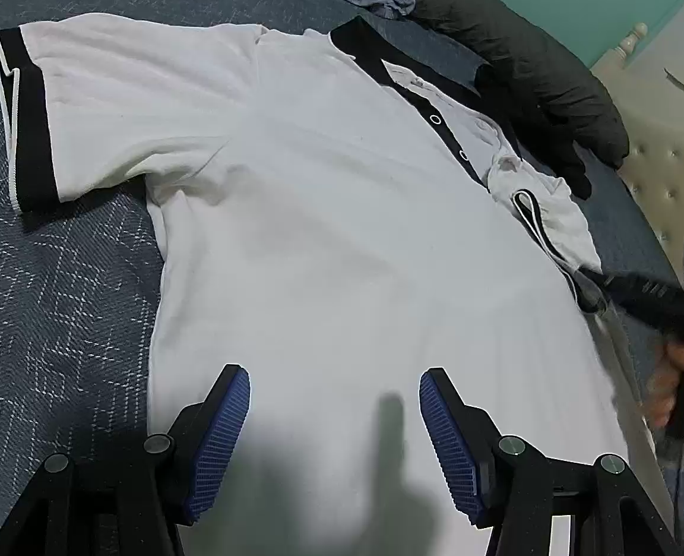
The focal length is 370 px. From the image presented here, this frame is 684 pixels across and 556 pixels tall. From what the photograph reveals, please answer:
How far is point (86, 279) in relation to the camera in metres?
0.106

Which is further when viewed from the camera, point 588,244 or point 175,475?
point 588,244

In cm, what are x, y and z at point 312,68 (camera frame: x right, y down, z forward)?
(-2.0, -15.1, 23.5)

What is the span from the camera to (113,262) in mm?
114

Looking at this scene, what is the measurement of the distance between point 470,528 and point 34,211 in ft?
0.723

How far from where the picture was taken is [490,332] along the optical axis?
0.197 meters

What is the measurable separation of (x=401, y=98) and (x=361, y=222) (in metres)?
0.176

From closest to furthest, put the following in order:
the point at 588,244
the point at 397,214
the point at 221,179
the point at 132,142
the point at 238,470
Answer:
1. the point at 238,470
2. the point at 132,142
3. the point at 221,179
4. the point at 397,214
5. the point at 588,244

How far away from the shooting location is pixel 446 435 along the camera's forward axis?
8.2 centimetres

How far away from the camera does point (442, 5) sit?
1.997 ft

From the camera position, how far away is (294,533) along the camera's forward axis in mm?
97

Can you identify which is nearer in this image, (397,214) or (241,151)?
(241,151)

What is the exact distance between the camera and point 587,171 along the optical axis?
748 mm

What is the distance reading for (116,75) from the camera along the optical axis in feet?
0.459

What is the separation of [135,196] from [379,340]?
11.9 centimetres

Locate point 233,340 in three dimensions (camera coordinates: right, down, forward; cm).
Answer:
(-3.8, 2.2, 12.3)

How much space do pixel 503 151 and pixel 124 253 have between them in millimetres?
390

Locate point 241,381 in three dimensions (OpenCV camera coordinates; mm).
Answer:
(-30, 31, 105)

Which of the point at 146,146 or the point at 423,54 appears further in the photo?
the point at 423,54

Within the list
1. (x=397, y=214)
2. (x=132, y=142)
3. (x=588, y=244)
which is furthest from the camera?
(x=588, y=244)

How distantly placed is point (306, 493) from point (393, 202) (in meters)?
0.157

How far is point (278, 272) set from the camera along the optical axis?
146 millimetres

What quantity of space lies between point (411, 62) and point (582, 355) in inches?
13.86
